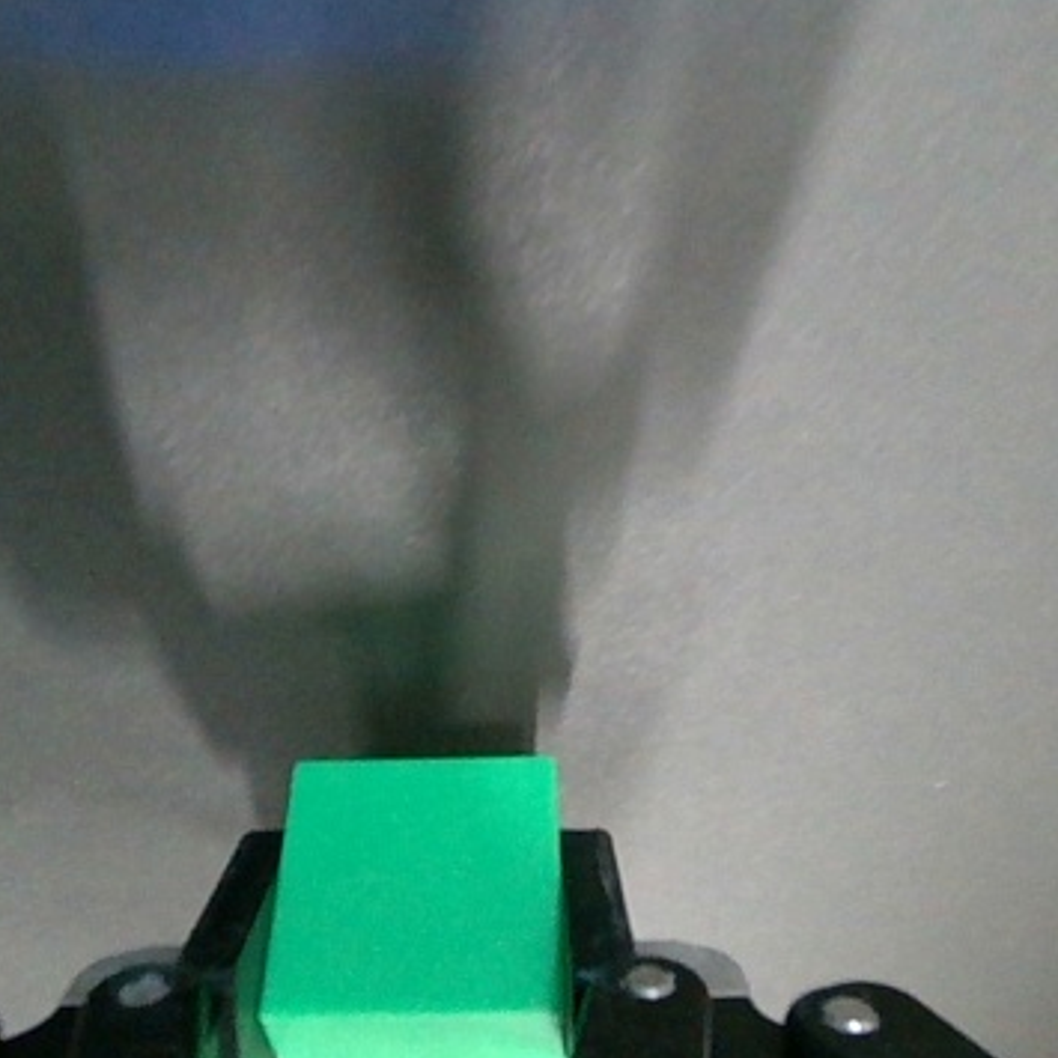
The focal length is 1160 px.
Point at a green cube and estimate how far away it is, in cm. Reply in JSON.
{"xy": [415, 961], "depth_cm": 12.9}
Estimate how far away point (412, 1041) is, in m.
0.128
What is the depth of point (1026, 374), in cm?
13.6
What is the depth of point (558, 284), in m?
0.122
